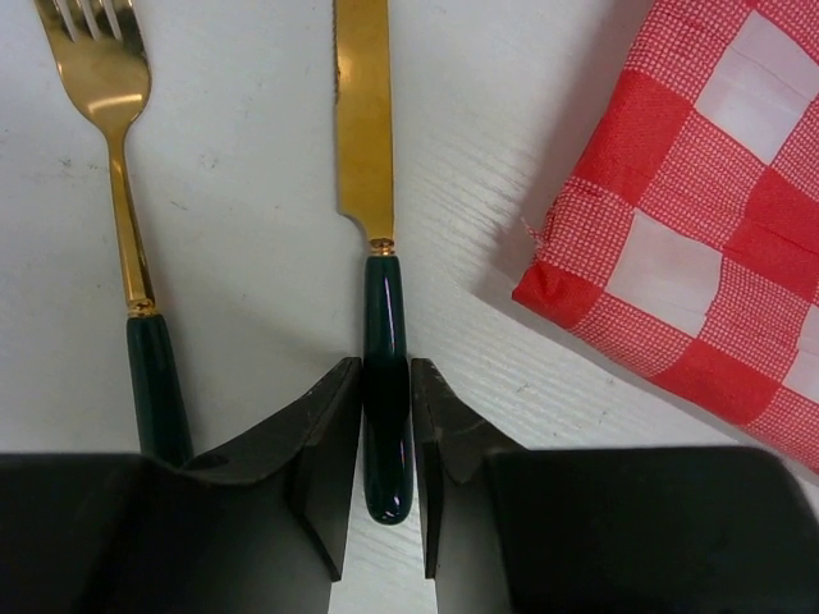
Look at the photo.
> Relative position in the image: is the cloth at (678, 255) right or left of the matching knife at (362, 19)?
Right.
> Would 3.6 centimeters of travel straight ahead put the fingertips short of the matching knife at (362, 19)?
Yes.
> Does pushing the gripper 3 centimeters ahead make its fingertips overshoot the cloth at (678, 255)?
Yes.
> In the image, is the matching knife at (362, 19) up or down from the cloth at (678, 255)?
Up.
